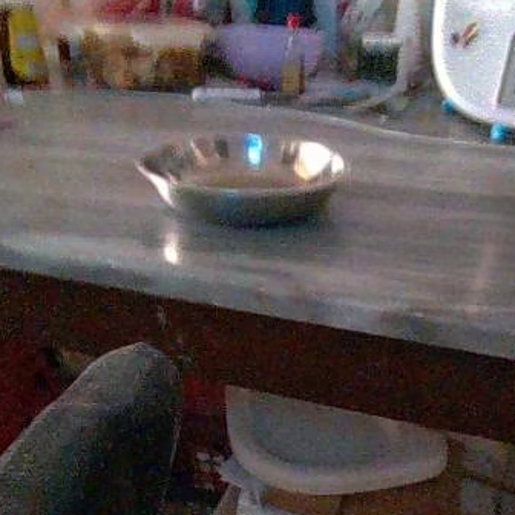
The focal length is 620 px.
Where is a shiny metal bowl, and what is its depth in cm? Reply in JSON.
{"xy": [229, 178], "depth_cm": 43.8}
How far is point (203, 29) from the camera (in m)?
0.713
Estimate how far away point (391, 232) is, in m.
0.393
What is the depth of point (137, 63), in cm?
69.5
